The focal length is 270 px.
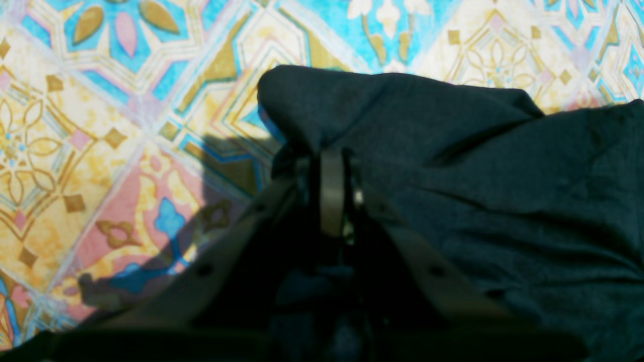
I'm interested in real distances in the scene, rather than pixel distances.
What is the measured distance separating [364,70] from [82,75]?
0.13 metres

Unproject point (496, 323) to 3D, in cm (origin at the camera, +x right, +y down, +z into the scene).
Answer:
(3.2, 2.6, 5.1)

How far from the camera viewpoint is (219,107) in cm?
13.0

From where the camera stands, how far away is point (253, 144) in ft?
0.44

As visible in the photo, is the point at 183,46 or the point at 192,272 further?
the point at 183,46

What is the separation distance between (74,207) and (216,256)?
10.3 centimetres

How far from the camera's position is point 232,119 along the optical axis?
132 millimetres

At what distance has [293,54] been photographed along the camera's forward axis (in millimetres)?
134

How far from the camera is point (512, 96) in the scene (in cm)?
15.0

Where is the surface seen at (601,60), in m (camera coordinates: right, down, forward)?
(0.171, -0.077, 0.167)

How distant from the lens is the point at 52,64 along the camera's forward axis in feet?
0.38

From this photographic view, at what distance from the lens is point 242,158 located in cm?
13.4

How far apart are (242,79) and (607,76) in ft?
0.73

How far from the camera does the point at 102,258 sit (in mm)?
127

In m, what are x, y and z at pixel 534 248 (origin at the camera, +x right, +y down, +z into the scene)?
(0.116, 0.036, 0.152)

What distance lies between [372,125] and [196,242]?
102mm

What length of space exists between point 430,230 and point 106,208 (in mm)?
156

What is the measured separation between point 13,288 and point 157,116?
102mm

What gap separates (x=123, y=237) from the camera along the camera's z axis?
0.419 feet

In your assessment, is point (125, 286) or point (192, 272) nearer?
point (192, 272)
